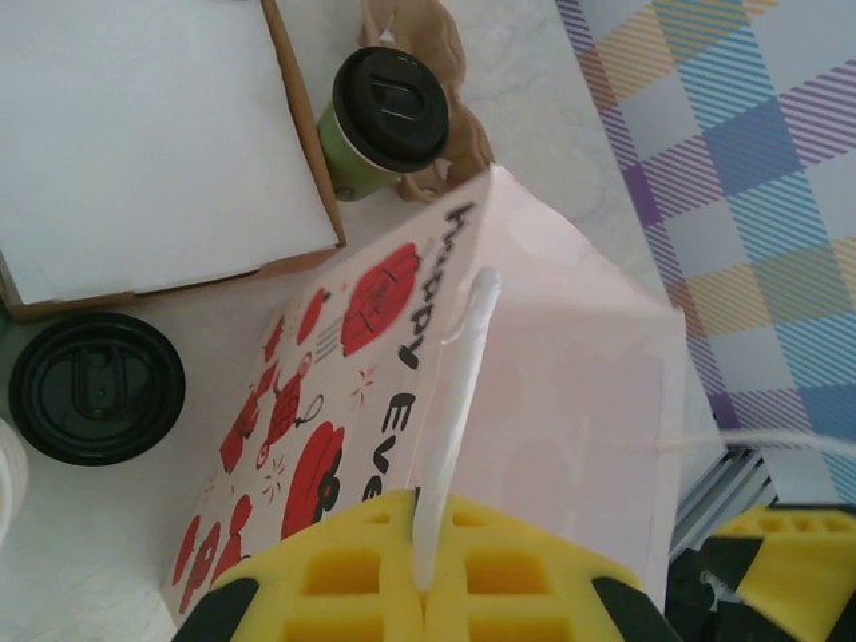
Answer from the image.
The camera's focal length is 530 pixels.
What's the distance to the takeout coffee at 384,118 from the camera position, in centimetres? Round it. About 34 centimetres
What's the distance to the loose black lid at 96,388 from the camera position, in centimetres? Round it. About 32 centimetres
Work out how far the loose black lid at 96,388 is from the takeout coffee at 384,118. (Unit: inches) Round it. About 10 inches
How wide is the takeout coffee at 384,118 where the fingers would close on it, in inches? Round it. About 4 inches
